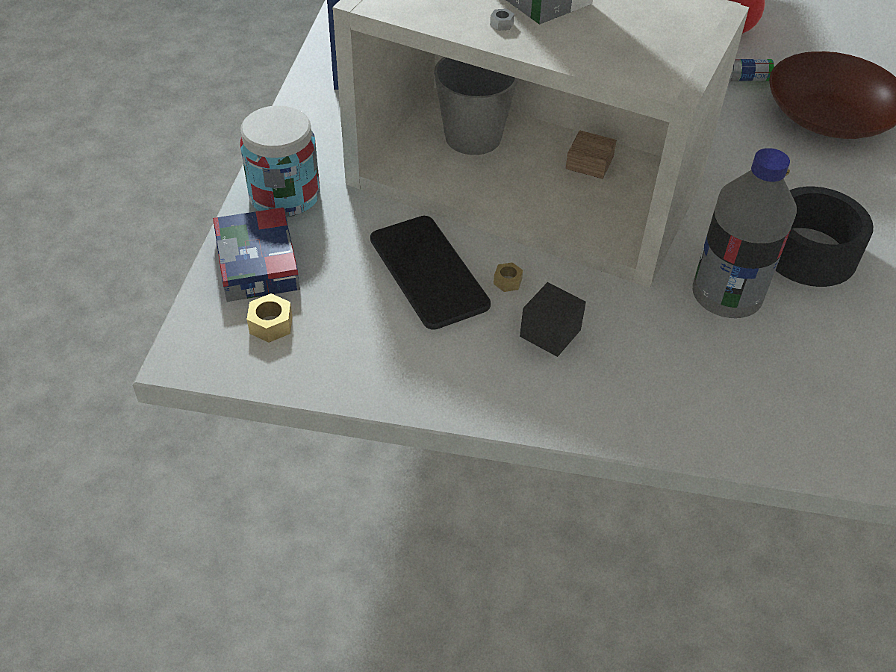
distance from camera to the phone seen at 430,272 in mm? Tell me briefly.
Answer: The range from the camera to the phone seen at 430,272 is 990 millimetres.
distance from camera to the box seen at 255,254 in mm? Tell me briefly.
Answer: The range from the camera to the box seen at 255,254 is 972 millimetres.
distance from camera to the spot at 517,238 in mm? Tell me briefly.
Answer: The range from the camera to the spot at 517,238 is 1028 millimetres.
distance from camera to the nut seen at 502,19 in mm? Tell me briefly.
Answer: The range from the camera to the nut seen at 502,19 is 901 millimetres.
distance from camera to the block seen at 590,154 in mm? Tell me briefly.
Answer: The range from the camera to the block seen at 590,154 is 1063 millimetres.
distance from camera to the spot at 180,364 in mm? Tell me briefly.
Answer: The range from the camera to the spot at 180,364 is 917 millimetres.
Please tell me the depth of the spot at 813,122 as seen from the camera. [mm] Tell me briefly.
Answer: Along the camera's viewing axis, the spot at 813,122 is 1121 millimetres out.
